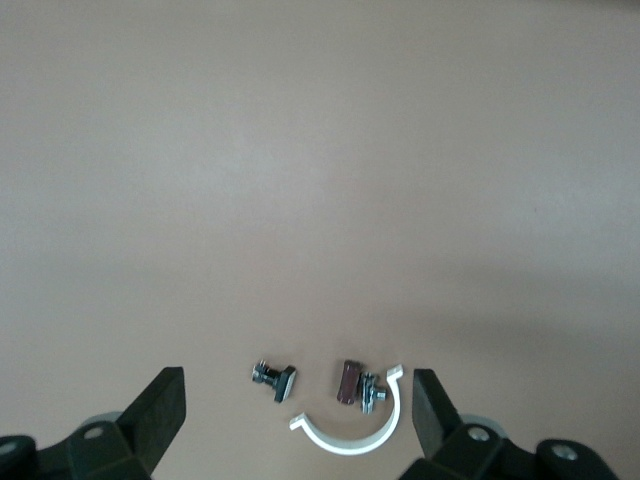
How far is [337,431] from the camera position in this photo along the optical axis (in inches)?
24.40

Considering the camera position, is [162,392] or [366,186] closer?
[162,392]

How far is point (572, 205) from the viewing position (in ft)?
1.819

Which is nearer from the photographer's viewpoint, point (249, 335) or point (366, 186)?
point (366, 186)

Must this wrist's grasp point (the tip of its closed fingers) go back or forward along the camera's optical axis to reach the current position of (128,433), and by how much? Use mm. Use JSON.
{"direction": "back", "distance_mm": 49}

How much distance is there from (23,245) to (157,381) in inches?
26.78

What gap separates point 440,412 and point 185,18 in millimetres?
672

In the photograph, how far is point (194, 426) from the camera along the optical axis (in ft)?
2.122

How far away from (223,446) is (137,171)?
0.475 m

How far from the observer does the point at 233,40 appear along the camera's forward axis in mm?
590

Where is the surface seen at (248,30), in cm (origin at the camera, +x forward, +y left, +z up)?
(58.6, 11.4, 32.6)

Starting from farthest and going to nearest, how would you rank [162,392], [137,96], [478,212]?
1. [137,96]
2. [478,212]
3. [162,392]

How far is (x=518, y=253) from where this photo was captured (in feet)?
1.864

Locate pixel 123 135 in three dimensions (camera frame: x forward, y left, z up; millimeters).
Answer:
(621, 322, 176)

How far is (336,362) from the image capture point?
0.611 m

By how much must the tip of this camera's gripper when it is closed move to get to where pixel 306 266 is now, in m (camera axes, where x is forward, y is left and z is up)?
(0.441, 0.016, 0.028)

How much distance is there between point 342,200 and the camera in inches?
23.25

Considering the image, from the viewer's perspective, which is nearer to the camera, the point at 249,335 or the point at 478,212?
the point at 478,212

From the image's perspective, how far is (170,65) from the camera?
604mm

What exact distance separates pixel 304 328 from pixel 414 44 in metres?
0.458

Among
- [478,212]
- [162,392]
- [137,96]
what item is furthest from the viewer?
[137,96]

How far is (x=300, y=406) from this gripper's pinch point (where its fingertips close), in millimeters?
501

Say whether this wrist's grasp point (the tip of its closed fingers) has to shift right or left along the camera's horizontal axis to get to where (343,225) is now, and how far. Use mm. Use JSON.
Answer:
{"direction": "right", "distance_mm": 41}

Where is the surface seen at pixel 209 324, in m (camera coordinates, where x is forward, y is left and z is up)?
(0.630, 0.185, -0.131)

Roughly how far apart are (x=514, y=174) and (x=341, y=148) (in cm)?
25.5

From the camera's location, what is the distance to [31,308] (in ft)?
2.174

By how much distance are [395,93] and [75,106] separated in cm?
51.3
